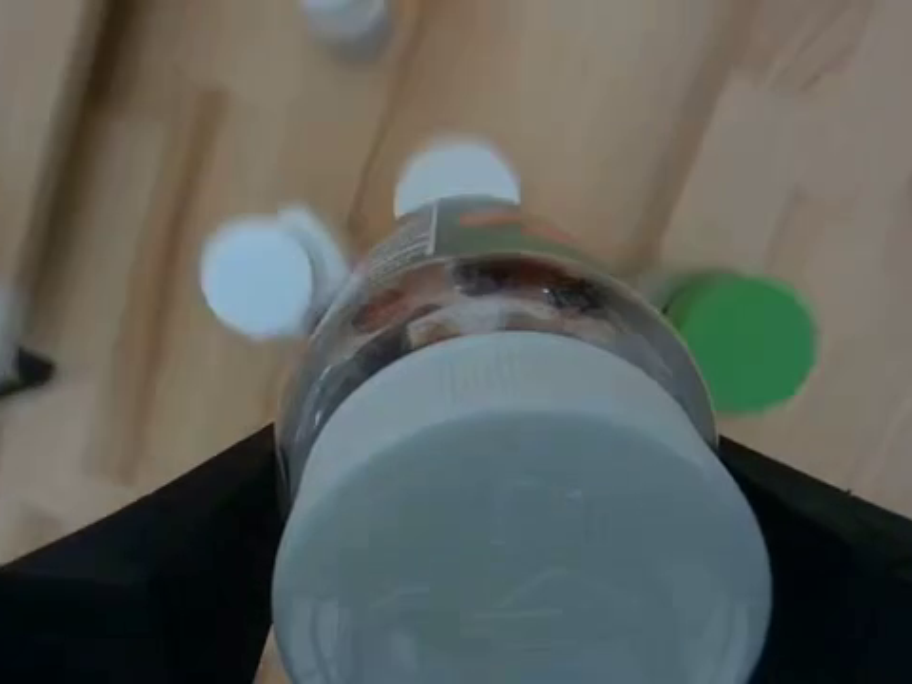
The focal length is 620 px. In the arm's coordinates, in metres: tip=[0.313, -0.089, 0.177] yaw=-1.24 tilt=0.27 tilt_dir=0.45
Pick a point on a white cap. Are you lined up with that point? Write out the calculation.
White cap: at (392, 443)
Going straight down, the gripper lands at: (491, 454)
Gap right in the image ≈ -0.012 m
Gap up in the image ≈ 0.014 m
Image right, in the arm's axes = (cos(yaw), sin(yaw)) = (cos(-1.24), sin(-1.24)) = (0.325, -0.946)
Image up, in the arm's axes = (-sin(yaw), cos(yaw)) = (0.946, 0.325)
Move = gap right × image right + gap up × image up = -0.012 × (0.325, -0.946) + 0.014 × (0.946, 0.325) = (0.009, 0.016) m
Target = tip + move = (0.313, -0.089) + (0.009, 0.016) = (0.322, -0.073) m
Distance to move = √(0.009² + 0.016²) = 0.018 m
Lined up (within 0.02 m)? 0.018 < 0.02, so yes
